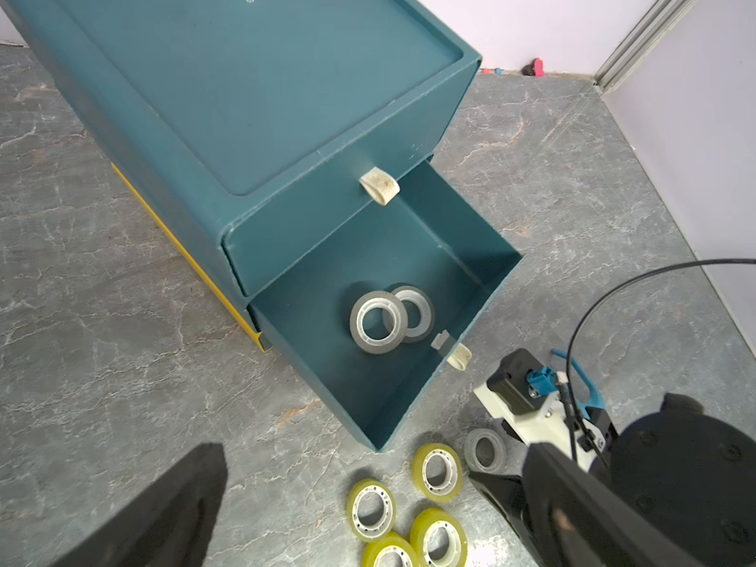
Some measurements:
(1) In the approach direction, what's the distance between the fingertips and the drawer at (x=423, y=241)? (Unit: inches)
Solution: ~9.4 inches
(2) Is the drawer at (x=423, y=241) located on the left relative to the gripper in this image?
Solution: No
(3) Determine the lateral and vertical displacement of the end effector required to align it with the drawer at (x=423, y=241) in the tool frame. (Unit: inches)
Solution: Right: 2.2 inches, down: 1.0 inches
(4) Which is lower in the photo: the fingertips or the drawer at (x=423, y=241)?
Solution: The fingertips
